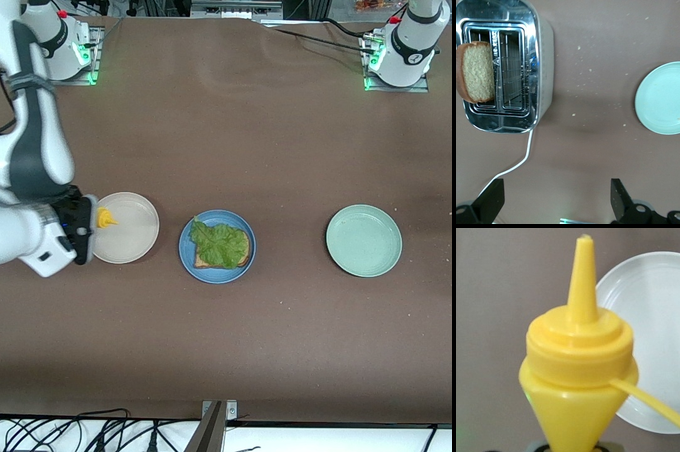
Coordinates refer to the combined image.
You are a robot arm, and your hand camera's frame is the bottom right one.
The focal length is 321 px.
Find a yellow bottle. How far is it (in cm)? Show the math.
Pixel: (577, 377)
Opposite edges: (526, 349), (627, 396)
Size in the image = √((627 − 526)² + (396 − 349)²) = 111 px
True size ≈ 3.7 cm
Depth = focal length × true size ÷ size in the image = 321 × 3.7 ÷ 111 = 10.7 cm
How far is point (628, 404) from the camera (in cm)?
37.6
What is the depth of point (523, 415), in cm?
48.3
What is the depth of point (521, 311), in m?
0.480
